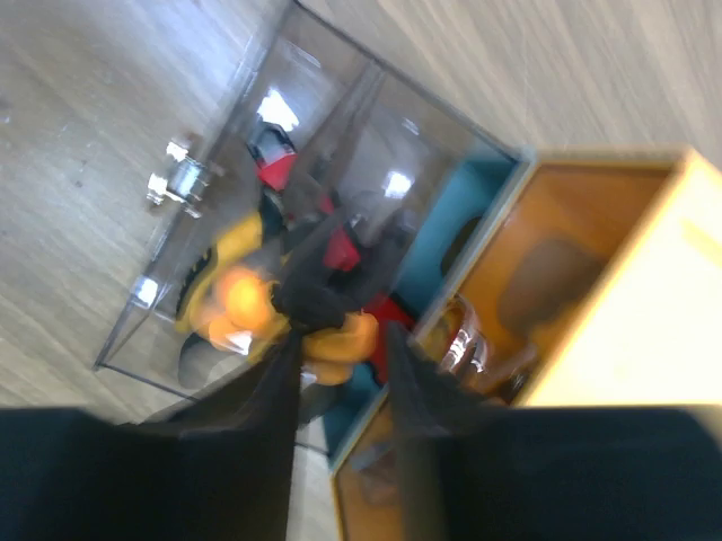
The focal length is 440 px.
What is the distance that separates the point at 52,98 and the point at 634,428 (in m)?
0.254

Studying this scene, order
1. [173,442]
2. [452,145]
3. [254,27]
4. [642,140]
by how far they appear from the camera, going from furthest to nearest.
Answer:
[642,140], [452,145], [254,27], [173,442]

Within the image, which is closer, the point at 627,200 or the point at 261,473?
the point at 261,473

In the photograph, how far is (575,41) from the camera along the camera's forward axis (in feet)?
0.793

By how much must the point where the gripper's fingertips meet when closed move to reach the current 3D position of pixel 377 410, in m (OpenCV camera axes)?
(0.012, 0.039, 0.038)

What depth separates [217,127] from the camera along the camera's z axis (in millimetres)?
220

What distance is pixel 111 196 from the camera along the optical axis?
8.62 inches

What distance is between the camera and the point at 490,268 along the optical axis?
181 millimetres

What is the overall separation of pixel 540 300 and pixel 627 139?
148 mm

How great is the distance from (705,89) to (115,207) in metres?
0.343

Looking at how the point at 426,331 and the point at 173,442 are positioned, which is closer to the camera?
the point at 173,442

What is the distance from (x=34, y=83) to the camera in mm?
200

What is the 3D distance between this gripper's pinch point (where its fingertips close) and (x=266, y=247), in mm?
70

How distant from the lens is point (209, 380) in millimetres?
255

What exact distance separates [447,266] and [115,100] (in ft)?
0.624

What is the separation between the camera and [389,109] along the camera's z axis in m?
0.233

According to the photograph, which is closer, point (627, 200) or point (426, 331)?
point (627, 200)

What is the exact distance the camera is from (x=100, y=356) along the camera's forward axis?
0.240m

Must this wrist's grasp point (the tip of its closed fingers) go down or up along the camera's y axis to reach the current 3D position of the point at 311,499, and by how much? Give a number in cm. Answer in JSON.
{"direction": "down", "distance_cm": 13.1}

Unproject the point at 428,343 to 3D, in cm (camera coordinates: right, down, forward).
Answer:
(2.6, 2.8, 17.8)

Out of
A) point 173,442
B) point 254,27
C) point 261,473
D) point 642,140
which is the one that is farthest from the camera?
point 642,140

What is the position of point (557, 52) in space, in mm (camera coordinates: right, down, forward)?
(107, -122, 242)

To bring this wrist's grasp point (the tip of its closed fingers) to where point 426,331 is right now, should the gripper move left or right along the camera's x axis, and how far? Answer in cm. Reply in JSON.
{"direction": "right", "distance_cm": 3.2}

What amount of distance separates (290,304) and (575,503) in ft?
0.360

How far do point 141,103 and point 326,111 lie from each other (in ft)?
0.292

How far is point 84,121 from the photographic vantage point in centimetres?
20.8

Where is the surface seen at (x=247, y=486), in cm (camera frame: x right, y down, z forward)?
(-1.8, 3.2, 6.6)
